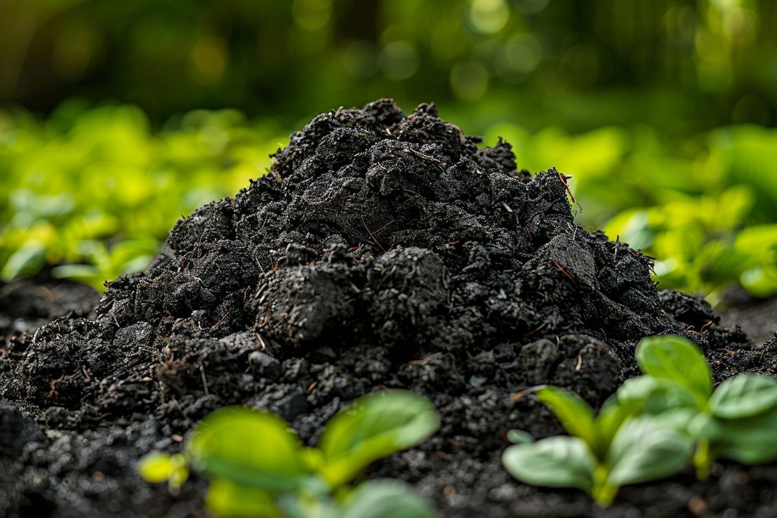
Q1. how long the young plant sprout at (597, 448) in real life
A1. 6.9 cm

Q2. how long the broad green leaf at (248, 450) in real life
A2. 4.2 cm

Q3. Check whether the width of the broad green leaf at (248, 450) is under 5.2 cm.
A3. yes

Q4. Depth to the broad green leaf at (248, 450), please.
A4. 41.9 cm

